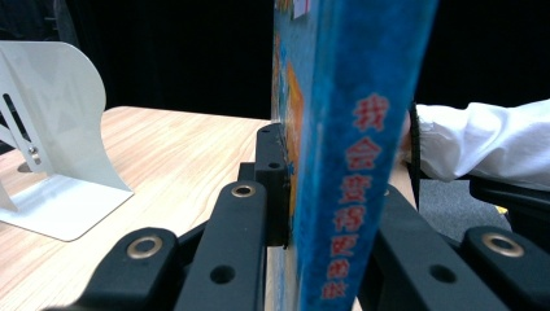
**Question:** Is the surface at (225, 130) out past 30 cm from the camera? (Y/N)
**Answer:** Y

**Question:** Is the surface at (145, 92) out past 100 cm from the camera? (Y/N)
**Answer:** Y

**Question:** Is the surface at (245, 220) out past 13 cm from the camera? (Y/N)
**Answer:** N

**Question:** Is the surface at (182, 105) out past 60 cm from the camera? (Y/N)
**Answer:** Y

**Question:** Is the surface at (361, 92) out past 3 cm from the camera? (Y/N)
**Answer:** Y

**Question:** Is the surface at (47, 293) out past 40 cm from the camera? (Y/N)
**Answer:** N

